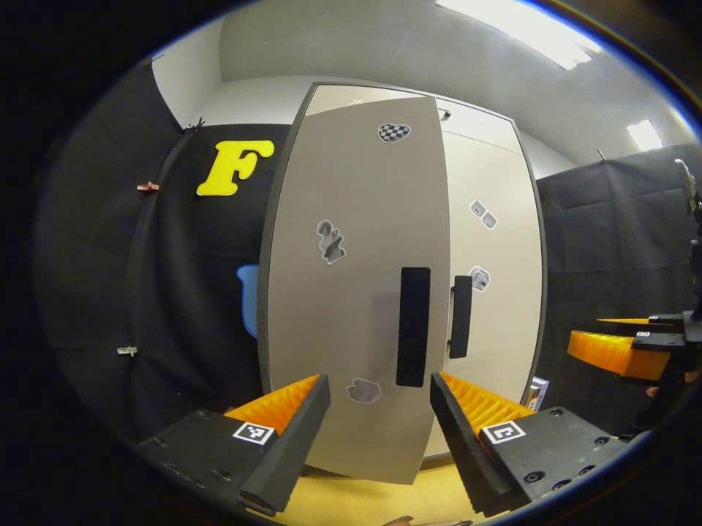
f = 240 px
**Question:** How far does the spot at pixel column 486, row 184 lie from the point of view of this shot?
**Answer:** 15 in

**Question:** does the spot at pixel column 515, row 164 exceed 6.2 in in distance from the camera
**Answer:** yes

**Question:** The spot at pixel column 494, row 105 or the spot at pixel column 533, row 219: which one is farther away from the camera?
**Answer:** the spot at pixel column 494, row 105

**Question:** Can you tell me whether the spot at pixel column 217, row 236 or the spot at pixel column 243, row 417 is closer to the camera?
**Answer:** the spot at pixel column 243, row 417

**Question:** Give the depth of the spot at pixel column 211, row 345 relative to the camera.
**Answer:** 29 in

